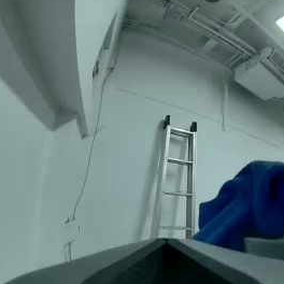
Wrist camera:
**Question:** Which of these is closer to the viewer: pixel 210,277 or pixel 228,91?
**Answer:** Pixel 210,277.

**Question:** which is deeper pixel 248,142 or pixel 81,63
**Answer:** Pixel 248,142.

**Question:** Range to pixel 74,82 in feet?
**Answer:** Roughly 2.1 ft.

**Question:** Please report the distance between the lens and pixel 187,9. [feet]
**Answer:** Roughly 5.1 ft.

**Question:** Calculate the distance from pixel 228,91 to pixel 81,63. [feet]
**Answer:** Roughly 8.1 ft.

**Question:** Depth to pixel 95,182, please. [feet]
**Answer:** Roughly 5.4 ft.

